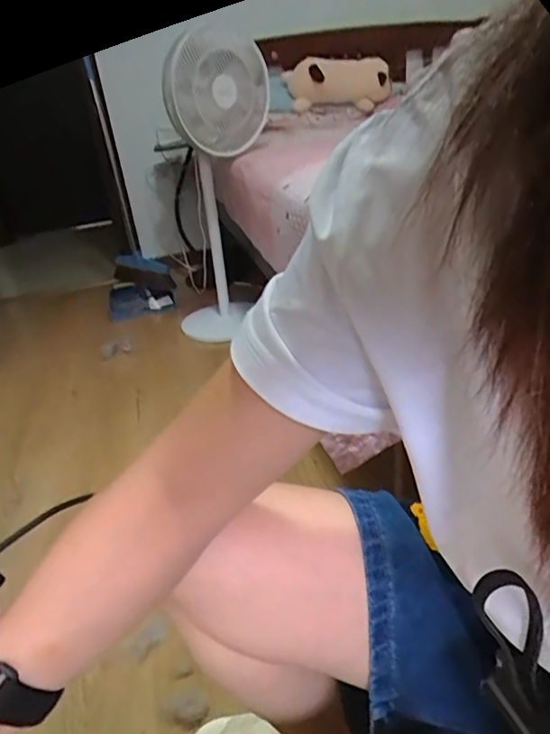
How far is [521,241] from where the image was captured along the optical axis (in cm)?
18.1

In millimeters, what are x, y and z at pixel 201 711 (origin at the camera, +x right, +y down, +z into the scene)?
(-102, 479, 714)

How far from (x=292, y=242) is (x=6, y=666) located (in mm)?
958

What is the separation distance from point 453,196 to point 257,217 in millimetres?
1190

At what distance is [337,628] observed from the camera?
0.369 m

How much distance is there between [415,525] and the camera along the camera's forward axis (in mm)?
403

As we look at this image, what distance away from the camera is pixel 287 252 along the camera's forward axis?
3.729 ft

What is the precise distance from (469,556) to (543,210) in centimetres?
20.0

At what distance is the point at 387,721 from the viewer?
396mm

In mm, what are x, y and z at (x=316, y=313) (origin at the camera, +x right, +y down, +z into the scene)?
(19, -25, 236)

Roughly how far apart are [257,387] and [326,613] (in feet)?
0.670

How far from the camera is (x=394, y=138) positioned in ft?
0.712

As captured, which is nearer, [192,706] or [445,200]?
[445,200]

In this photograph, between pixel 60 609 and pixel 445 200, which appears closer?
pixel 445 200

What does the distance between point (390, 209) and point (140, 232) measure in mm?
2243

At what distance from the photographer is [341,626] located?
0.369 m

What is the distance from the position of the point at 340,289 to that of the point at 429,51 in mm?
2680

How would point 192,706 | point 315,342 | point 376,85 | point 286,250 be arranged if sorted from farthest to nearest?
point 376,85, point 286,250, point 192,706, point 315,342

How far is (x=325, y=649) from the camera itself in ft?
1.224

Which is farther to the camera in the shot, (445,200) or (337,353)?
(337,353)

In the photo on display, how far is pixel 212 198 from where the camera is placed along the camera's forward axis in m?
1.740

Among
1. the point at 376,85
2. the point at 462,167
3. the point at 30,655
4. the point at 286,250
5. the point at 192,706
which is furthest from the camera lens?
the point at 376,85

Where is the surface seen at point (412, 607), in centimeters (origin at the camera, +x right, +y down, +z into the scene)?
(10.0, 17.4, 37.2)
